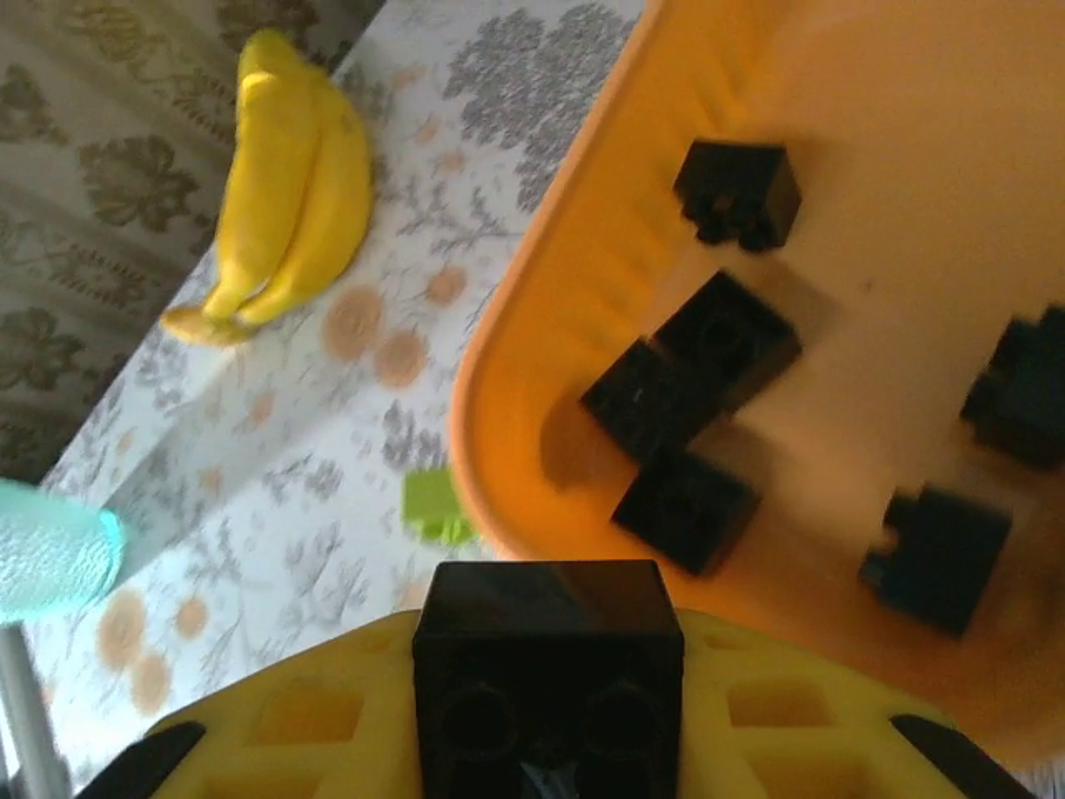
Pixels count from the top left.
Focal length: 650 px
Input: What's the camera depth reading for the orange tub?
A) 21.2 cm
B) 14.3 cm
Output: A) 21.2 cm
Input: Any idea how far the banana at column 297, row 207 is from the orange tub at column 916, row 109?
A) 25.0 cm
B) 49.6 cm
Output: A) 25.0 cm
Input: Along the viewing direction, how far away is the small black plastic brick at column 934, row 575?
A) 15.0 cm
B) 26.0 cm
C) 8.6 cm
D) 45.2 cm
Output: A) 15.0 cm
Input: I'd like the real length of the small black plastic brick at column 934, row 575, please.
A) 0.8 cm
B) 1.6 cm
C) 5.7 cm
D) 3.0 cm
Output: D) 3.0 cm
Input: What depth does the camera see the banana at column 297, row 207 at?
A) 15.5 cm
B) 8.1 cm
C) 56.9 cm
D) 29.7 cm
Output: D) 29.7 cm
